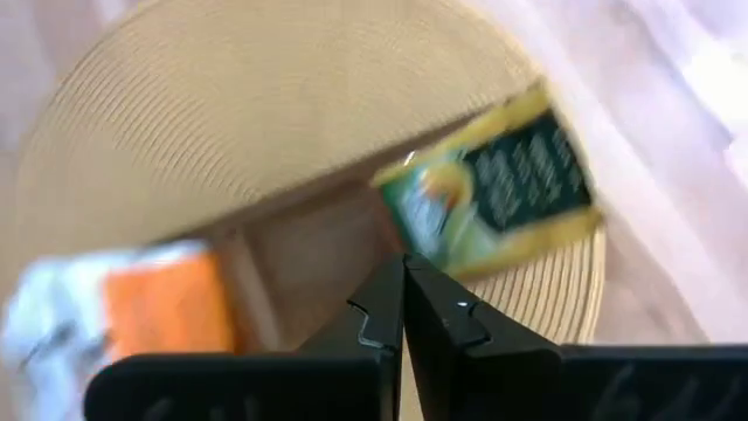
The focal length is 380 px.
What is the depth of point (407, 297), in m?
0.090
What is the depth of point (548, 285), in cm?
22.7
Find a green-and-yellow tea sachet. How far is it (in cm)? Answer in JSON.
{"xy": [489, 198], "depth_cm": 18.9}
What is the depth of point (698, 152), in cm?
23.9
